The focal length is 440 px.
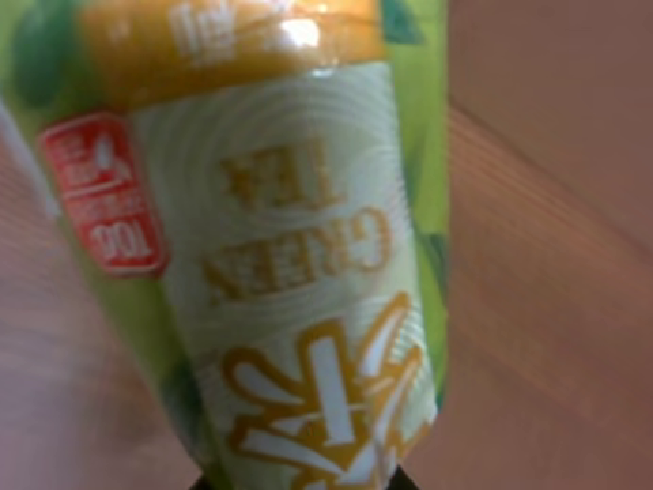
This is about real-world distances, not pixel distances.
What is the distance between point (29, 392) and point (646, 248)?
426mm

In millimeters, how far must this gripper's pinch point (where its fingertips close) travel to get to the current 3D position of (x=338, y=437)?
38

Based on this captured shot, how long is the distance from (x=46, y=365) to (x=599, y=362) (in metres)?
0.38

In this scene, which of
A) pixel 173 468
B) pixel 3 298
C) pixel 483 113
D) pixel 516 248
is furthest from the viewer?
pixel 516 248

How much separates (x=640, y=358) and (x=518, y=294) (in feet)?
0.48

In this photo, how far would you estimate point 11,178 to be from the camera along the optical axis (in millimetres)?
187

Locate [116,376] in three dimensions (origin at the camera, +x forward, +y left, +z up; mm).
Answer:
(195, 96, -60)

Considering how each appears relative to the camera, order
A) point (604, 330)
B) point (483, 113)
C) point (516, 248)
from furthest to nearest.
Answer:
point (604, 330), point (516, 248), point (483, 113)

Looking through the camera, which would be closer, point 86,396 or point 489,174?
point 86,396

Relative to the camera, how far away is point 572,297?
1.146 feet

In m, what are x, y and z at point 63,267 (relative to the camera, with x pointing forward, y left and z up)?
(0.192, 0.119, -0.010)

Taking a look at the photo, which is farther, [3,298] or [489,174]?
[489,174]

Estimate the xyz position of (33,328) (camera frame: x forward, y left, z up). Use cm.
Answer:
(18.3, 12.7, -3.6)

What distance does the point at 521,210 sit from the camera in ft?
1.10

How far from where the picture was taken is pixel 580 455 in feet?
1.07

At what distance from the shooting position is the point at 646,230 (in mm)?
348

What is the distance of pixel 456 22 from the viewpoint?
0.859ft

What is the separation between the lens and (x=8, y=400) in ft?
0.57

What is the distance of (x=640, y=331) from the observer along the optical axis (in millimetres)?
383

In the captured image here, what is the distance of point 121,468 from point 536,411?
267 mm

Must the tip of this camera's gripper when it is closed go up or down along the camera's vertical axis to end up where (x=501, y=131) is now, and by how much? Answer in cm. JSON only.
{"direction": "up", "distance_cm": 11.4}

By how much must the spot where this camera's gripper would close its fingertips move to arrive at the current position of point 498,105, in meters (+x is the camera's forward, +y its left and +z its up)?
(0.204, -0.120, 0.127)

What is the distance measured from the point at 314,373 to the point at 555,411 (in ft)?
1.08

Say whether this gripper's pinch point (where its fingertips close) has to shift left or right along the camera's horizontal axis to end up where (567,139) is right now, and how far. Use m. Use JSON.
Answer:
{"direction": "right", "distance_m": 0.169}

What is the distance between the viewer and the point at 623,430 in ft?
1.16

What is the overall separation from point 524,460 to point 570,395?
65 mm

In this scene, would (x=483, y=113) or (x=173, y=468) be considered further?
(x=483, y=113)
